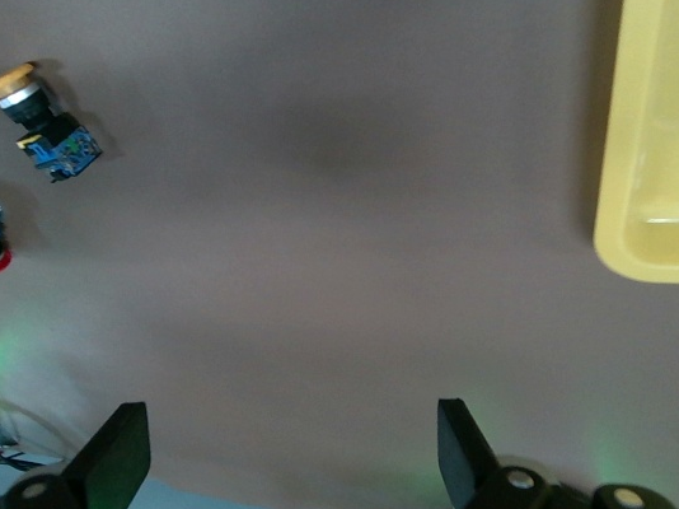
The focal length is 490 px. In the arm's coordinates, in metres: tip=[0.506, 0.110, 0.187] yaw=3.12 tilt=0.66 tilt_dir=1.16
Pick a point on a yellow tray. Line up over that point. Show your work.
Yellow tray: pixel (663, 209)
Going straight down, the gripper lands at: (392, 130)
Gap right in the image ≈ 0.164 m
Gap up in the image ≈ -0.029 m
Image right, in the arm's axes = (cos(yaw), sin(yaw)) = (cos(3.12), sin(3.12)) = (-1.000, 0.022)
Image up, in the arm's axes = (-sin(yaw), cos(yaw)) = (-0.022, -1.000)
Move = gap right · image right + gap up · image up = 0.164 · (-1.000, 0.022) + (-0.029) · (-0.022, -1.000) = (-0.163, 0.033) m
Target = tip + move = (0.506, 0.110) + (-0.163, 0.033) = (0.343, 0.143) m
Distance to move = √((-0.163)² + 0.033²) = 0.166 m
Lined up to begin with (within 0.02 m)? 0.166 ≥ 0.02, so no
